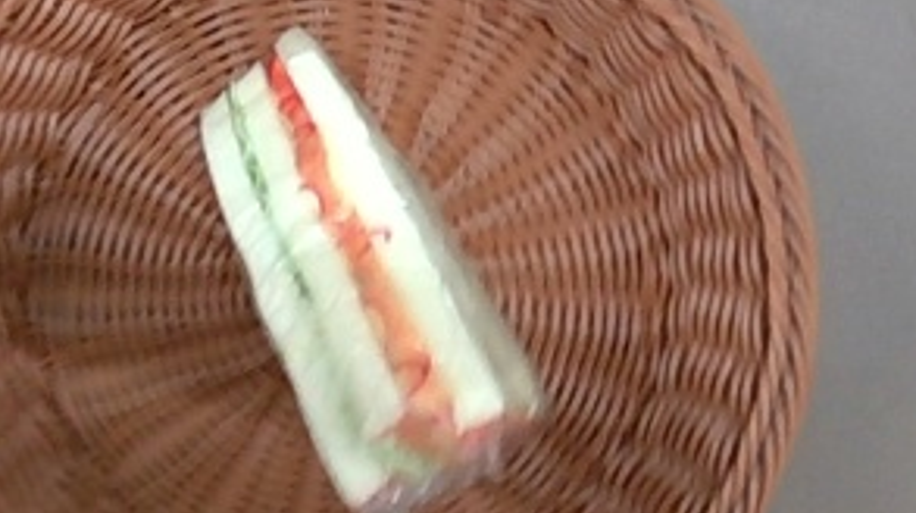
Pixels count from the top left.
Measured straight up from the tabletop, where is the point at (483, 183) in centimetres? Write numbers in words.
Two centimetres
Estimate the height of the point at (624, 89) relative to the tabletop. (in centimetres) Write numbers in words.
Two centimetres
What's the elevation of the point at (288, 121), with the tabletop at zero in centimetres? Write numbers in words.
Six centimetres
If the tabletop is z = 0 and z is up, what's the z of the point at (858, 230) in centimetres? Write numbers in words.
Zero centimetres
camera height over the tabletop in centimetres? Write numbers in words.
Forty-two centimetres
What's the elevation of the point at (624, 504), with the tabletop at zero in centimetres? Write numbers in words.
Three centimetres
